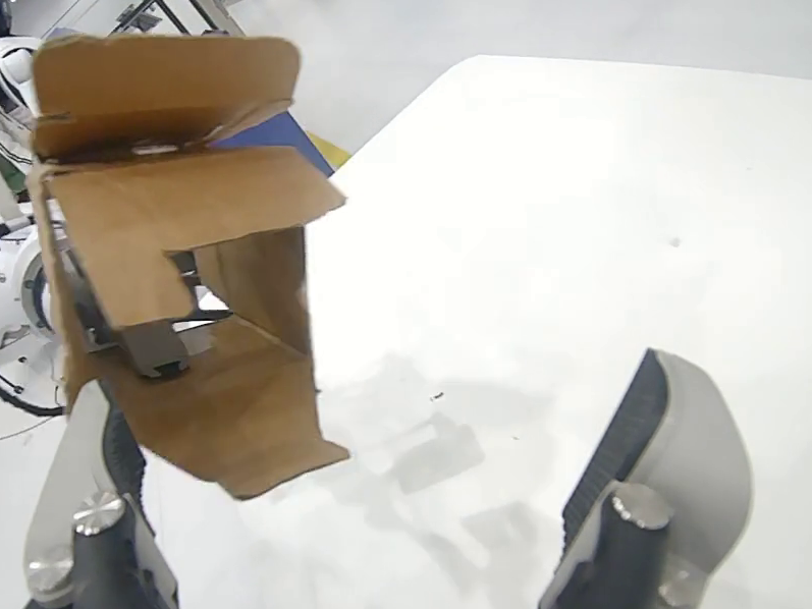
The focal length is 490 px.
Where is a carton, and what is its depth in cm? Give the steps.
Pixel: (129, 178)
Edges: (182, 38), (191, 473)
Span in pixels = √((191 - 182)² + (473 - 38)²) = 435 px
Actual span ≈ 13.0 cm
Depth = focal length · actual span / span in pixels = 490 · 13.0 / 435 = 14.6 cm
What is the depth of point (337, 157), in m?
2.448
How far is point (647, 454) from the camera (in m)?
0.083
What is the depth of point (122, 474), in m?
0.102
